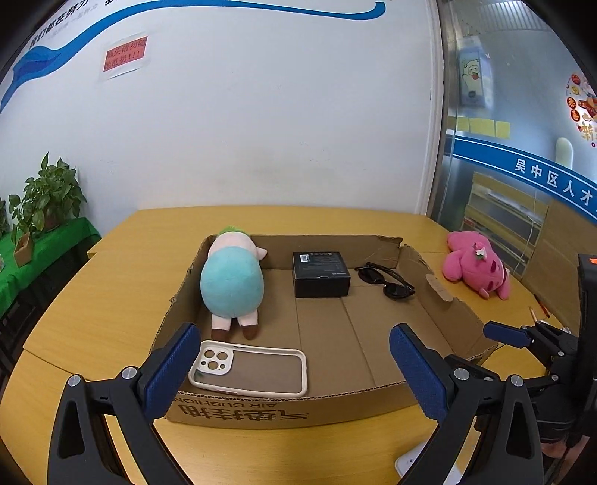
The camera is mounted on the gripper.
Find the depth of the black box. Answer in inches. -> From the viewpoint of this photo, the black box is 15.8 inches away.
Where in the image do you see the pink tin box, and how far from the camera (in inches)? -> I don't see a pink tin box.
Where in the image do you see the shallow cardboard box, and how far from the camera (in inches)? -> (x=284, y=409), 6.8 inches
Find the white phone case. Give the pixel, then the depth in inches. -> (x=248, y=368), 10.7 inches
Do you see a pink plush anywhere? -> yep
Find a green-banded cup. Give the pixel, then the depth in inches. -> I can't answer that: there isn't a green-banded cup in the photo.
